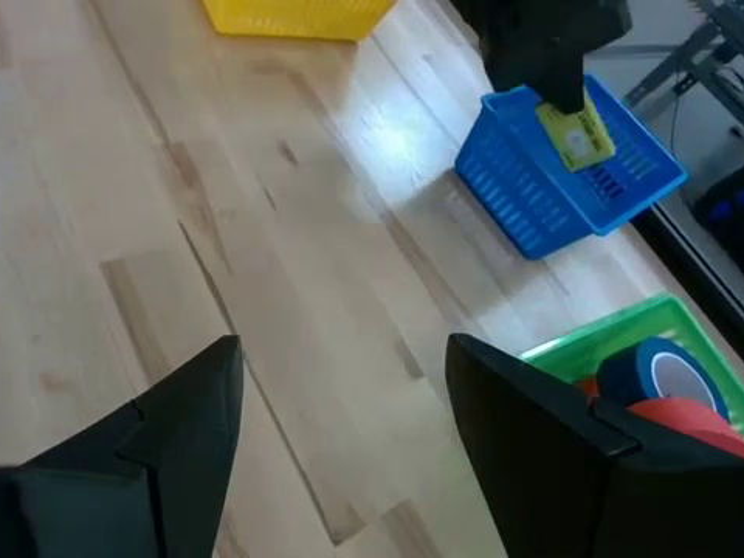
Prompt: Is the blue roll @ (650, 371) located on the left relative to the gripper in this image?
Response: nope

Prompt: is the green tray @ (664, 320) more right than the gripper fingers
Response: yep

Prompt: In the image seen by the wrist camera, must the arm shift upward or downward to aim at the blue roll @ (650, 371)?
Response: down

Prompt: Tell me whether the jaws would still fall short of the green tray @ (664, 320) once pushed 80 mm along their axis.
Response: yep

Prompt: Teleop check — nudging the hand 70 mm forward, would it still be short of the blue roll @ (650, 371)?
Response: yep

